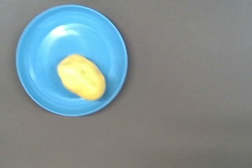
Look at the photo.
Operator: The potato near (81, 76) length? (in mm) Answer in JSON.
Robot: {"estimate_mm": 93}
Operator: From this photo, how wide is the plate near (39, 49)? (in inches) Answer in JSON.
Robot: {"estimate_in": 8.0}
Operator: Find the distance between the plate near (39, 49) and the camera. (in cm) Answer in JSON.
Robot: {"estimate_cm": 58.9}
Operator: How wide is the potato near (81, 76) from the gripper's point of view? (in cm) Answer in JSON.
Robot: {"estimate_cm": 6.2}
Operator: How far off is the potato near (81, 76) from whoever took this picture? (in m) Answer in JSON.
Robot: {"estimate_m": 0.549}
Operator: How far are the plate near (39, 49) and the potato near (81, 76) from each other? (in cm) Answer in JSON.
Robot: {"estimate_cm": 10.4}
